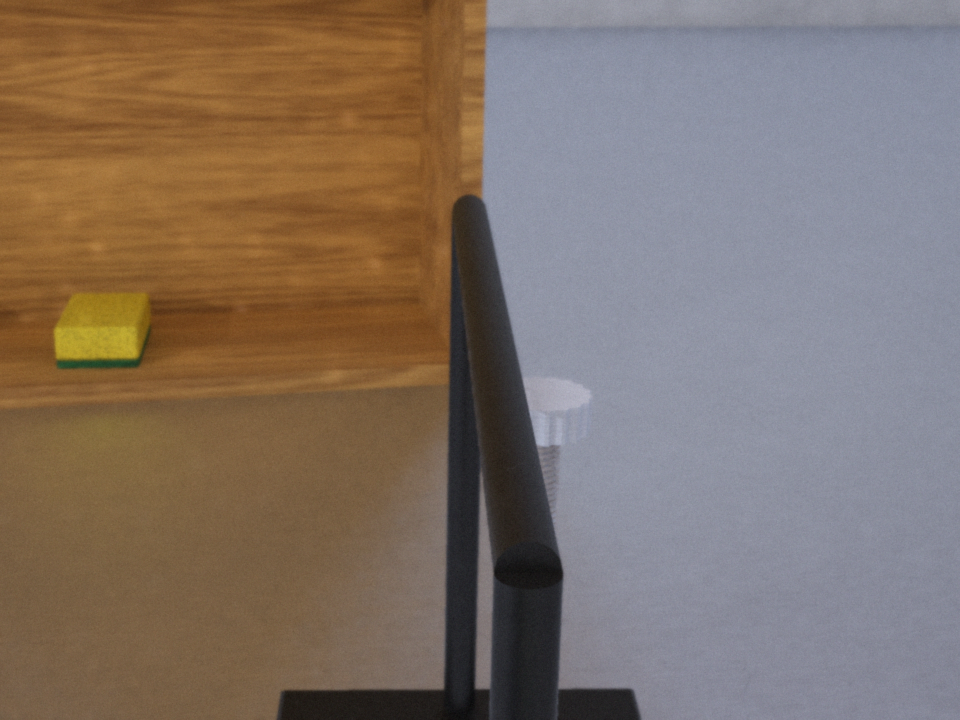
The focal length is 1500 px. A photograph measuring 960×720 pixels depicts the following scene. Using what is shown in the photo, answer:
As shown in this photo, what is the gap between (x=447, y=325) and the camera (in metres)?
1.12

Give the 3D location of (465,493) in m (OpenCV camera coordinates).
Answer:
(-0.006, 0.056, 0.622)

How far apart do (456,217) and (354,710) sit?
0.23 m

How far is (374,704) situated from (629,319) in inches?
25.34

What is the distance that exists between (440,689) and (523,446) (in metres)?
0.36

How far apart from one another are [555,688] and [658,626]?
467 millimetres

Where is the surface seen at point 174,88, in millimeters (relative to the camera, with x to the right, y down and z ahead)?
(-231, -205, 1131)

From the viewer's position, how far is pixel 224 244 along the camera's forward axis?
3.866 feet

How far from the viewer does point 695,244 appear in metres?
1.50

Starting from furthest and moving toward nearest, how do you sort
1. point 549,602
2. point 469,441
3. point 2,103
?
point 2,103 > point 469,441 > point 549,602

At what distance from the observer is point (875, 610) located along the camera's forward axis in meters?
0.78

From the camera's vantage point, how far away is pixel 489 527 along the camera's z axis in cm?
31.5

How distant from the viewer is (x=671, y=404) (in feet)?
3.49

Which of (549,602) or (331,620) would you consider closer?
(549,602)

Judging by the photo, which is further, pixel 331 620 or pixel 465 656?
pixel 331 620

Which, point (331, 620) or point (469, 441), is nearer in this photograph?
point (469, 441)

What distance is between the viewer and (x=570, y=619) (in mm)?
763

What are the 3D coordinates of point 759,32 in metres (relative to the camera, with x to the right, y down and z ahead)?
(0.613, -0.718, 3.279)

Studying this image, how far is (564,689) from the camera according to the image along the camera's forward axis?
0.68 metres

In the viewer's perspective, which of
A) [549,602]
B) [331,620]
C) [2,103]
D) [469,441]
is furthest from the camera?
[2,103]

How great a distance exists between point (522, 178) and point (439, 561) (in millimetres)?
1013

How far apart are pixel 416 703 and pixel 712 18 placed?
2.91 m

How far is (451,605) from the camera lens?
641 mm
